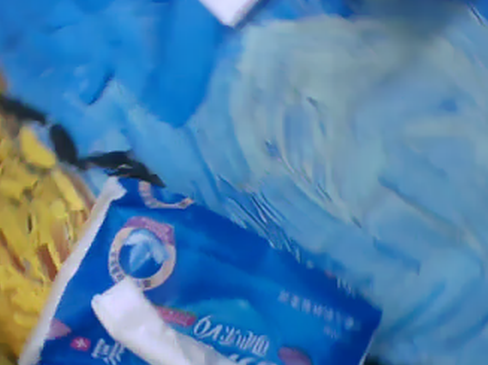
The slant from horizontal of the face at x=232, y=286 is 20 degrees.
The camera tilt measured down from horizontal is 83 degrees.
